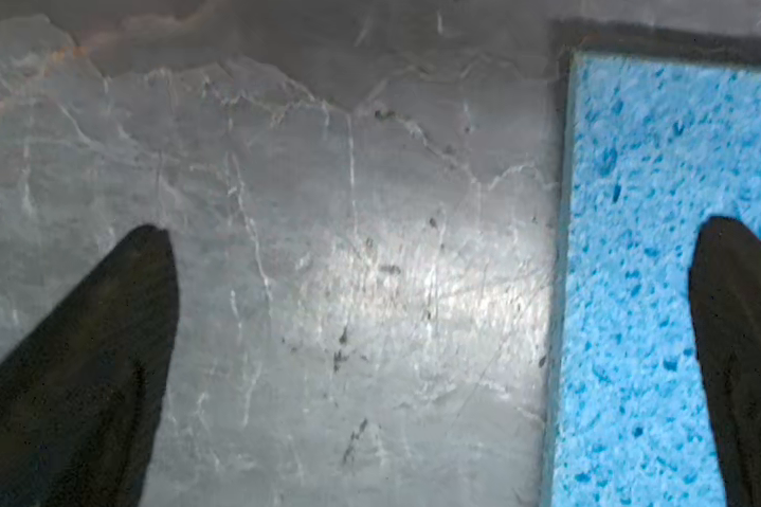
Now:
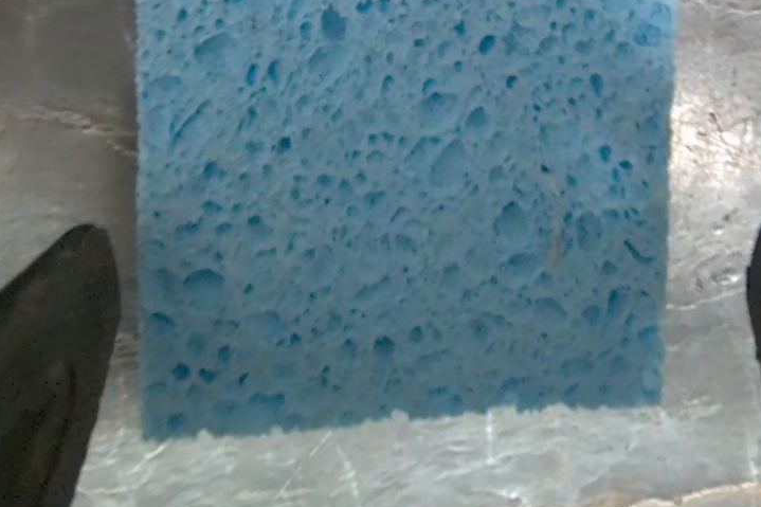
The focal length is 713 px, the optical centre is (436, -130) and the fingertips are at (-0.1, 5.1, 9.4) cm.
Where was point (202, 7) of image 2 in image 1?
[599, 343]
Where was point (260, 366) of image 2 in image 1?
out of view
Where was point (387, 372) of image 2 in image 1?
out of view
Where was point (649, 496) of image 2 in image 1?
out of view
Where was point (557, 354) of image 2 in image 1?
out of view
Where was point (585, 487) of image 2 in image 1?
out of view
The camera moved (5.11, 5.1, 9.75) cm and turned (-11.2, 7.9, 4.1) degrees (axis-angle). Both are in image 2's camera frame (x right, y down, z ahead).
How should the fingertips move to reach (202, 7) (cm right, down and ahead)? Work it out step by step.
In image 1: (599, 343)
Lens distortion: small
Without the rotation = (599, 343) rotated by (11.2, -7.9, -4.1) degrees = (512, 148)
Parallax in x = 512 - 202 = 310 px
Pixels from centre = 512 - 436 = 76 px
Depth = (focal length * move right - pixels from centre * move ahead) / parallax = (713 * 5.11 - 76 * 9.75) / 310 = (3643.43 - 741) / 310 = 2902.43 / 310 = 9.4 cm
Right of the camera = (x - centre x) * depth / focal length = (202 - 436) * 9.4 / 713 = -3.1 cm
Down from the camera = (y - centre y) * depth / focal length = (7 - (-130)) * 9.4 / 713 = 1.8 cm
Offset = (right, down, depth) - fingertips = (-3.1, 1.8, 9.4) - (-0.1, 5.1, 9.4) = (-3.0, -3.3, 0.0) cm
Between the fingers? no
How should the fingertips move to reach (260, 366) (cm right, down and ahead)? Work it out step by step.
In image 1: out of view, so can't triangulate
Estimated depth ~ 9.9 cm
Right of the camera ~ -2.5 cm
Down from the camera ~ 6.5 cm
Offset = (right, down, depth) - fingertips = (-2.5, 6.5, 9.9) - (-0.1, 5.1, 9.4) = (-2.4, 1.4, 0.5) cm
Between the fingers? maybe
